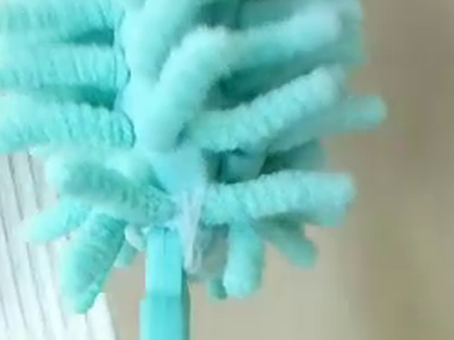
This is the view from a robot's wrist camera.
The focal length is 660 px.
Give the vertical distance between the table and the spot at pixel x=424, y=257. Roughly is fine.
0cm
